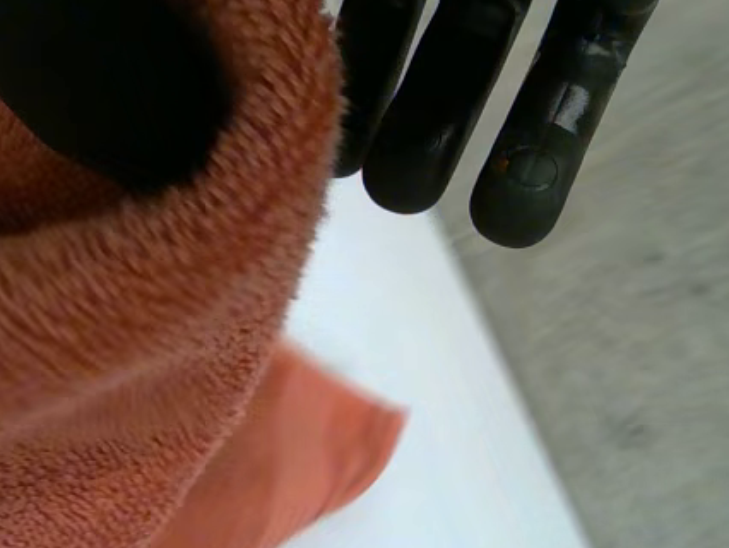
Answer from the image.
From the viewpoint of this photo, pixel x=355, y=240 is 49.5 cm away.
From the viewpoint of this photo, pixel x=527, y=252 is 60.7 cm away.
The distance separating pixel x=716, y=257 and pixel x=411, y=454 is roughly 28.7 cm.
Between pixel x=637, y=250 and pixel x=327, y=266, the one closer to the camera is pixel x=327, y=266.
